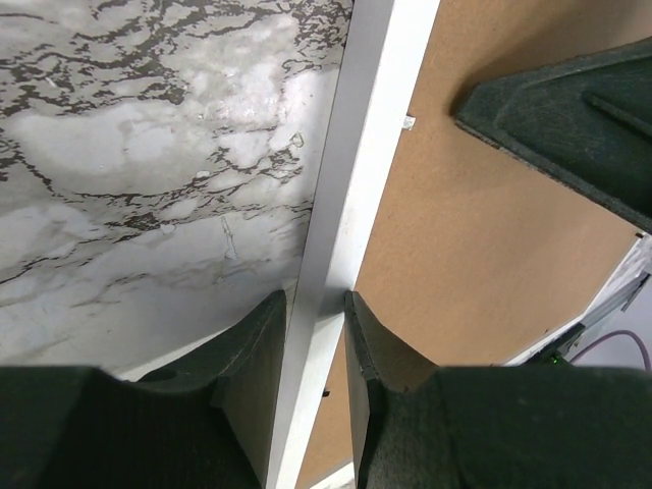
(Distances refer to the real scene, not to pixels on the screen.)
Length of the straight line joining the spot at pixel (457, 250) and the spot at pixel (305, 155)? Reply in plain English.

I'd say 4.5 in.

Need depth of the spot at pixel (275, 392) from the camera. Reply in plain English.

Depth: 4.9 in.

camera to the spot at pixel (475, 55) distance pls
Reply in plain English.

The camera is 5.1 in from the spot at pixel (475, 55).

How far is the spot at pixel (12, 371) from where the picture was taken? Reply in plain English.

About 1.3 in from the camera.

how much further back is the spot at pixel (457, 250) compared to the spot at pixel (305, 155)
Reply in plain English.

Something like 3.3 in.

